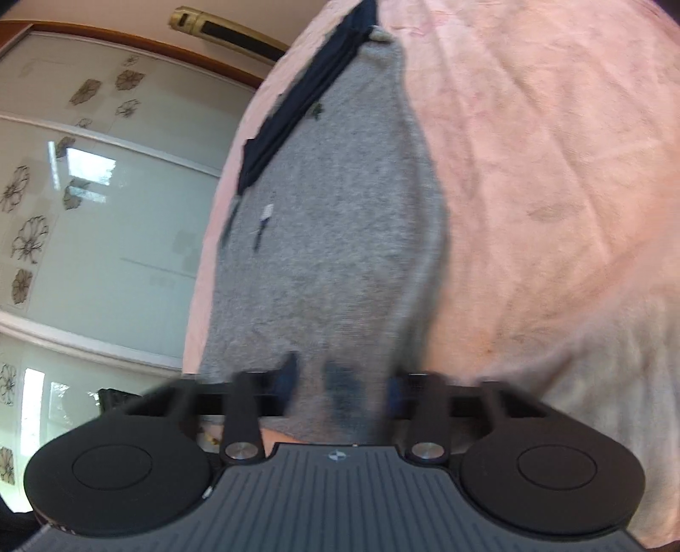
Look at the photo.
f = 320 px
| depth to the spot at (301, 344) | 9 in. |
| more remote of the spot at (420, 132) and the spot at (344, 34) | The spot at (344, 34). |
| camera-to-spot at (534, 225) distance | 4 in. |
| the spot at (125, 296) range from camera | 32 in. |
